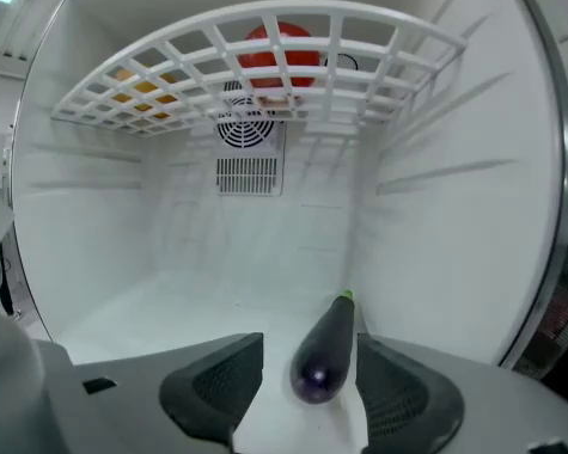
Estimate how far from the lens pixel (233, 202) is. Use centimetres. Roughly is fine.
26 cm.
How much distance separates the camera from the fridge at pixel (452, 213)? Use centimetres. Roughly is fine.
7 cm.
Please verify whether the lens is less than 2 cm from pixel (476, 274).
No.
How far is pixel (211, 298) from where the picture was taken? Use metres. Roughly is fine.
0.28 m.
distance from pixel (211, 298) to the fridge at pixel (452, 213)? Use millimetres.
323 mm.
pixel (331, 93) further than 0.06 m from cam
Yes.
